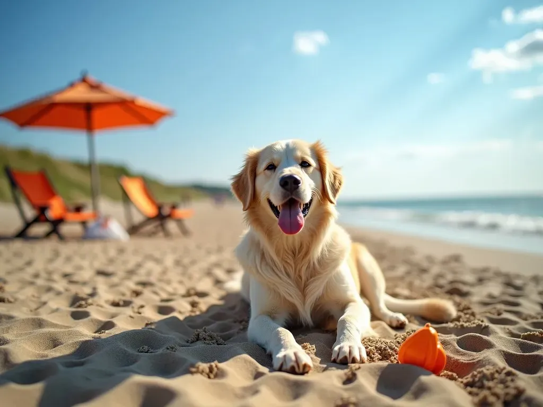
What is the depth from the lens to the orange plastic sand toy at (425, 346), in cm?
197.6
